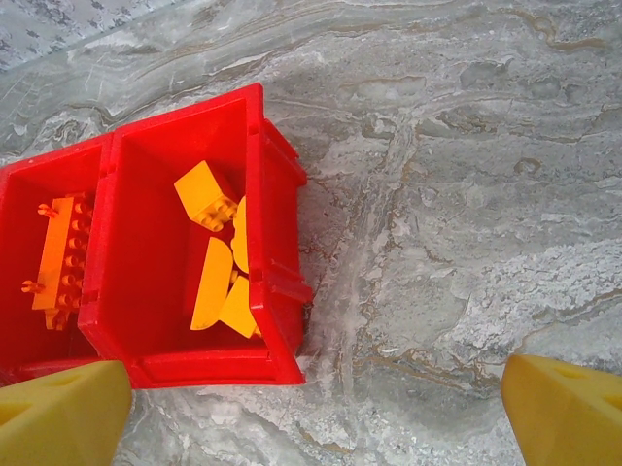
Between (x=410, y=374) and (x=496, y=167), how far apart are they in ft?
0.467

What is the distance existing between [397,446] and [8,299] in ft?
0.995

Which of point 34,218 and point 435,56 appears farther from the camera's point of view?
point 34,218

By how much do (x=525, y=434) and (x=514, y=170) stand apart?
7.68 inches

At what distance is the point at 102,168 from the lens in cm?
26.5

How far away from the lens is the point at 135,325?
0.820 feet

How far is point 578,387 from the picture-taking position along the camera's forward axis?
2.83 inches

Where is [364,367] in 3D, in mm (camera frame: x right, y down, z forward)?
(33, 85, 239)

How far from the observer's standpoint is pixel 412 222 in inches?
10.04

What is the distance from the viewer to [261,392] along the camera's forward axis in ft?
0.849

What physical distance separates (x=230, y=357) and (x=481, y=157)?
0.671 feet

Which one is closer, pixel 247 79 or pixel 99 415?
pixel 99 415

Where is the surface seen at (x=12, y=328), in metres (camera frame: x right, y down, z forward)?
(-0.232, 0.074, 0.291)

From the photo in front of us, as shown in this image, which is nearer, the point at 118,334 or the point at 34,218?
the point at 118,334

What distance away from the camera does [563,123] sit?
237 mm

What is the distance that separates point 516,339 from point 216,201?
0.215 m

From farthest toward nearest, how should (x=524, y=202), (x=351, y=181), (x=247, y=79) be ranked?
(x=247, y=79) → (x=351, y=181) → (x=524, y=202)

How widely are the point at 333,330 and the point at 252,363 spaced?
6.0 cm

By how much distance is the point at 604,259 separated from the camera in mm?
209

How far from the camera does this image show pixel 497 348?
21.6 cm

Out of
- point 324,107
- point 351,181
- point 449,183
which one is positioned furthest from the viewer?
point 324,107

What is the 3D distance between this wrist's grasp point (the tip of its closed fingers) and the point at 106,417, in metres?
0.049

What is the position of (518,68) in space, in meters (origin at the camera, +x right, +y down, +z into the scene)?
(0.142, -0.114, 0.259)

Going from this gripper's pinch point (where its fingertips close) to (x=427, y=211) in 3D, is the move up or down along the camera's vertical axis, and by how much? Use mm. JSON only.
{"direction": "up", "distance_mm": 50}

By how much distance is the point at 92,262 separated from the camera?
24.0 cm

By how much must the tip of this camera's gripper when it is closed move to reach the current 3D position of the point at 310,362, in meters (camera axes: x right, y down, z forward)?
(-0.002, 0.051, 0.159)

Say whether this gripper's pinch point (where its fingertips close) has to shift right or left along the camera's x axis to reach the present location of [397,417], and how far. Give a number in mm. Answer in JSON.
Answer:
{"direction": "right", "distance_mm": 49}
